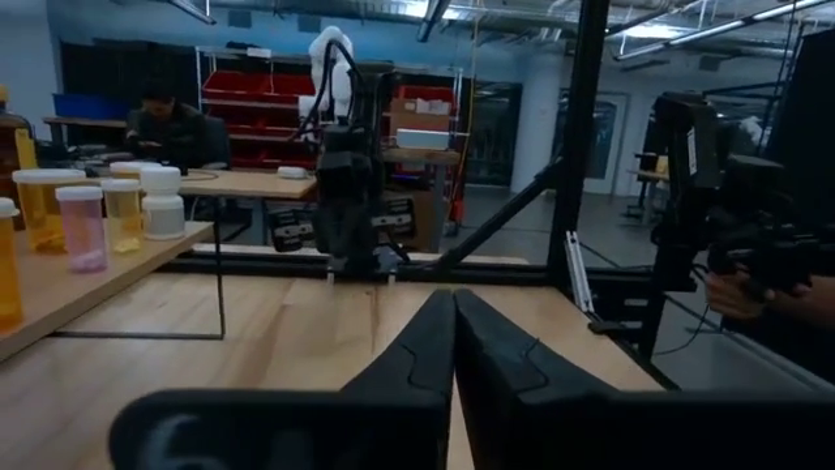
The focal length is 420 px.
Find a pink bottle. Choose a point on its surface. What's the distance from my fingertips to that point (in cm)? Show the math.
Where the fingertips would meet: at (459, 313), depth ≈ 11.0 cm
Pink bottle: at (80, 197), depth ≈ 30.3 cm
Ahead = object depth - fingertip depth = 30.3 - 11.0 = 19.3 cm
Right of the fingertips ≈ -25.7 cm
Down from the fingertips ≈ -4.9 cm
Distance = sqrt(ahead^2 + right^2 + down^2) = sqrt(19.3^2 + (-25.7)^2 + (-4.9)^2) = 32.5 cm
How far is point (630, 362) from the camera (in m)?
0.539
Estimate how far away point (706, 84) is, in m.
5.228
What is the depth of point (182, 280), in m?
0.714
